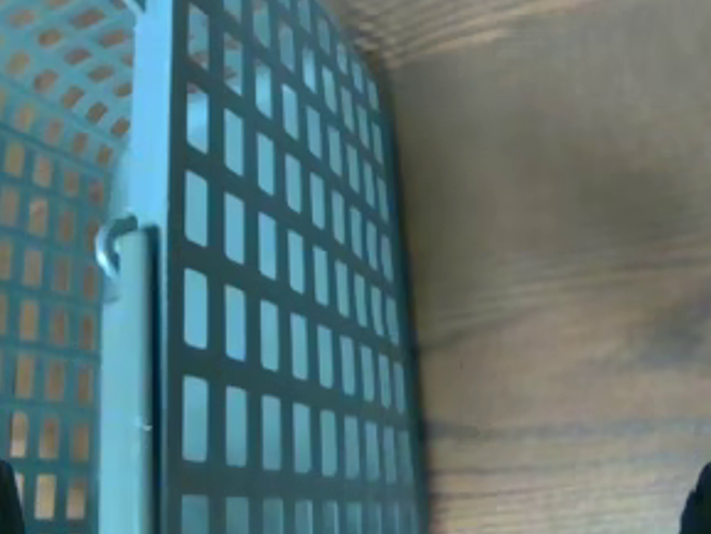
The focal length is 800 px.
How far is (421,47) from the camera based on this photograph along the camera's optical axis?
0.534m

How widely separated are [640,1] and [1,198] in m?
0.415

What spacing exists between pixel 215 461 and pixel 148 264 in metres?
0.060

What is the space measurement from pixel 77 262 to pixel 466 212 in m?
0.267

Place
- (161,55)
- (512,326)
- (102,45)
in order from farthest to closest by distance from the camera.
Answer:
(102,45)
(512,326)
(161,55)

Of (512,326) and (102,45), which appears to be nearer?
(512,326)

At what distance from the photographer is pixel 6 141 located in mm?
516

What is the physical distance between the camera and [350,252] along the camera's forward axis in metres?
0.378

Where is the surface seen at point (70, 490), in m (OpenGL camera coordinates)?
(-0.173, -0.135, -0.489)

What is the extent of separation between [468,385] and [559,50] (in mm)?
210

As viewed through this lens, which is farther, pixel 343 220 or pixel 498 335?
pixel 498 335

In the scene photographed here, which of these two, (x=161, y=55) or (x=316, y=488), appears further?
(x=316, y=488)

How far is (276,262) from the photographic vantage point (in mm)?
305

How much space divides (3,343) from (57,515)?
0.350ft

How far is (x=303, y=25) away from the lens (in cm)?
39.0

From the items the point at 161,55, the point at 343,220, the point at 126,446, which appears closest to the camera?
the point at 126,446

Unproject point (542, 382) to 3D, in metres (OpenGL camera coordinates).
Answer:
(0.101, -0.062, -0.440)

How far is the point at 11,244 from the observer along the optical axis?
0.523 m

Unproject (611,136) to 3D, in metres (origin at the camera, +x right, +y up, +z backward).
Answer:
(0.146, 0.075, -0.454)

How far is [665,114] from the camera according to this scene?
0.442 metres

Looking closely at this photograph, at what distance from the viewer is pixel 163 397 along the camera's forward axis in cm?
20.5

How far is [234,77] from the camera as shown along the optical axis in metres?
0.324

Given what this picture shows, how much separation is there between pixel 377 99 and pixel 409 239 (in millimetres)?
89
